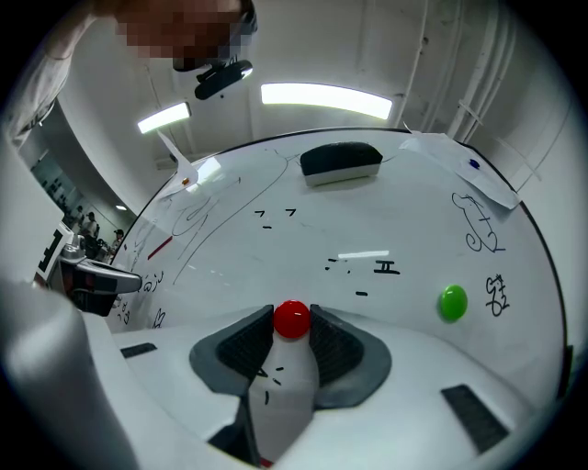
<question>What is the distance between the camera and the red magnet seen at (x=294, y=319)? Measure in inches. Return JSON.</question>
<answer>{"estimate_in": 4.0}</answer>
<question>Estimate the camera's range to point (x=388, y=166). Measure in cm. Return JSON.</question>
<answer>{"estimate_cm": 18.8}</answer>
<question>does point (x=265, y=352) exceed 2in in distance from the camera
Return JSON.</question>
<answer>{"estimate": true}</answer>
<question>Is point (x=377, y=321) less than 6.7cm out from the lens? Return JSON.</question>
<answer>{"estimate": false}</answer>
